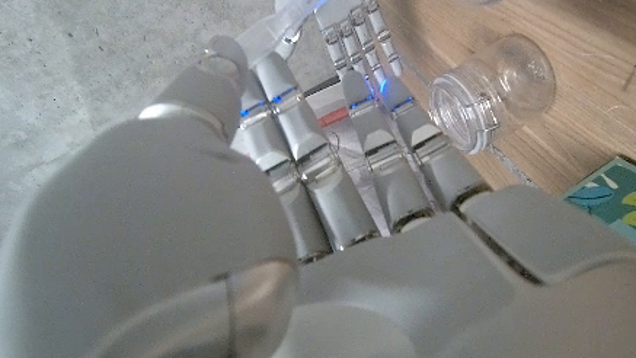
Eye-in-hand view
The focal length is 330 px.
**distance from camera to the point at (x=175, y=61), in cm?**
Estimated at 86.6 cm.

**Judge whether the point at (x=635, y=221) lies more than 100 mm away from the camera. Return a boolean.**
True

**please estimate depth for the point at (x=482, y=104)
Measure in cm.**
I'd estimate 25.0 cm.

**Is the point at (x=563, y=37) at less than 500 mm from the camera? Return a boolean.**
True

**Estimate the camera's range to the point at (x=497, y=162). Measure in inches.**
It's about 16.5 in away.

